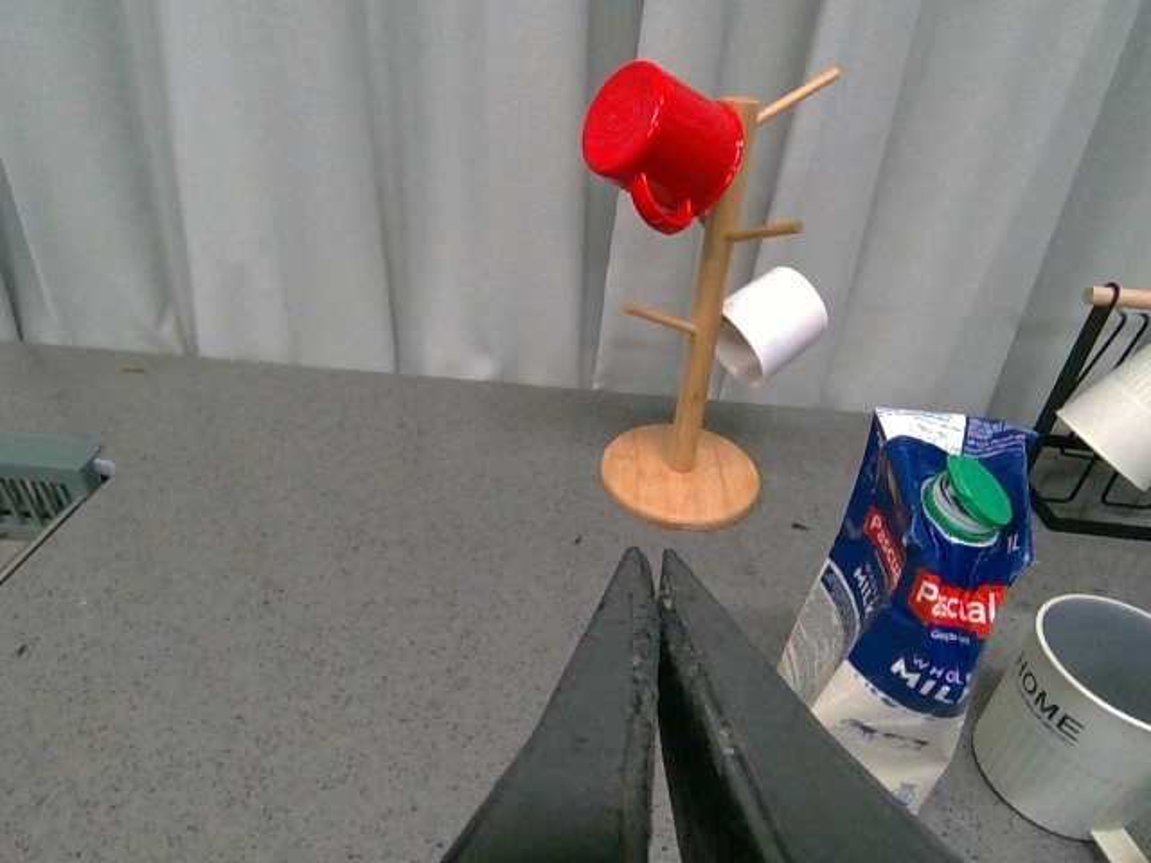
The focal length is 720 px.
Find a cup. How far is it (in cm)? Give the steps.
Position in the image: (666, 142)
Opposite edges: (605, 83), (720, 194)
Apparent size = sqrt((720 - 605)**2 + (194 - 83)**2) = 160 px
Actual size ~ 9.2 cm
Depth = focal length * actual size / apparent size = 720 * 9.2 / 160 = 41.4 cm
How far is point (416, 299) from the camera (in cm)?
68.5
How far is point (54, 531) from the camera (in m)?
0.500
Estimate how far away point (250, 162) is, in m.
0.616
